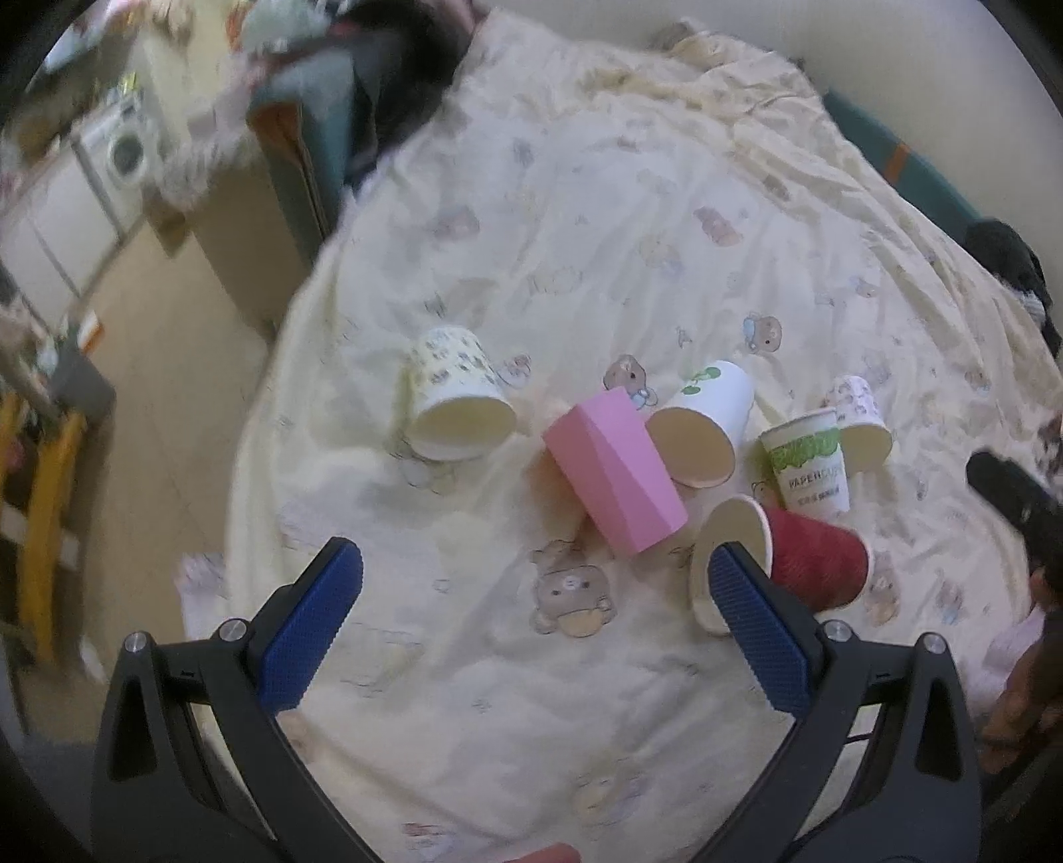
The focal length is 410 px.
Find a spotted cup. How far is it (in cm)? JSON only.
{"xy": [456, 405], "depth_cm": 24.0}
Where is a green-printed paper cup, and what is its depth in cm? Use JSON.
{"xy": [811, 469], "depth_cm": 25.1}
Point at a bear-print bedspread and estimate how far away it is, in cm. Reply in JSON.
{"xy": [598, 253], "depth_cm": 39.3}
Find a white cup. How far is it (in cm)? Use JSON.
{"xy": [705, 425], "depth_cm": 24.4}
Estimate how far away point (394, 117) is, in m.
0.491
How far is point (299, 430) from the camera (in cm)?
24.3
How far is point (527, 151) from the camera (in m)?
0.453
